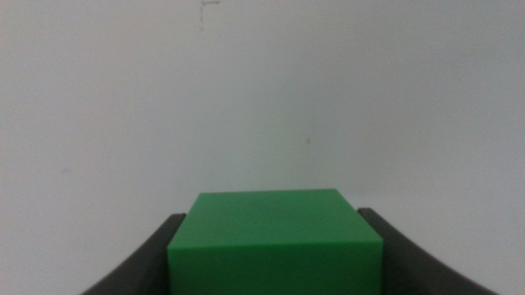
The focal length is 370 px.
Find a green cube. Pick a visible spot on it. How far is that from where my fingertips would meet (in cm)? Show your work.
Where the fingertips would meet: pixel (274, 244), depth: about 11.9 cm
Green cube: pixel (285, 242), depth: about 9.6 cm
Ahead = object depth - fingertip depth = 9.6 - 11.9 = -2.3 cm
Right of the fingertips: about 0.2 cm
Down from the fingertips: about -0.7 cm
Straight-line distance = sqrt(ahead^2 + right^2 + down^2) = sqrt((-2.3)^2 + 0.2^2 + (-0.7)^2) = 2.4 cm
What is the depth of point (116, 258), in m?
0.177
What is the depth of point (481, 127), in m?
0.175
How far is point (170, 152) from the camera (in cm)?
17.4
